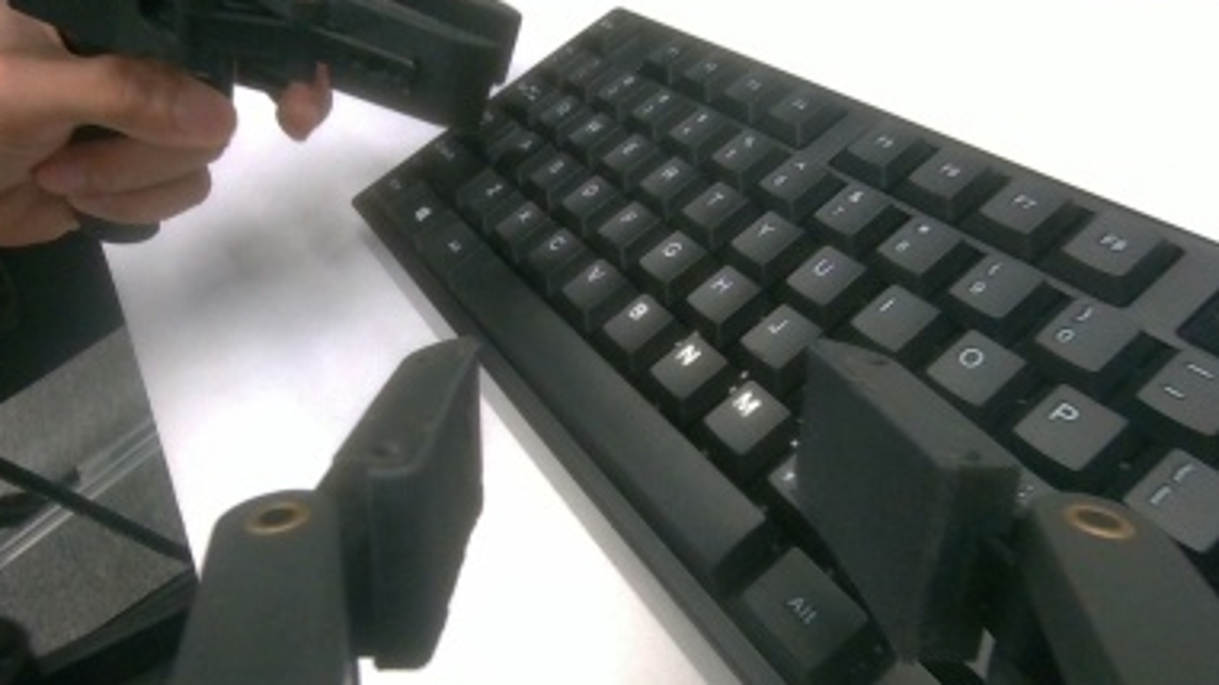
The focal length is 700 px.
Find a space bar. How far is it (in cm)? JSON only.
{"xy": [699, 510], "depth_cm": 13.8}
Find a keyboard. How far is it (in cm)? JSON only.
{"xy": [689, 219], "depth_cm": 18.6}
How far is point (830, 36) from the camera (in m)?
0.241
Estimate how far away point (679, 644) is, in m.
0.139
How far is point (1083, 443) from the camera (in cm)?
12.2
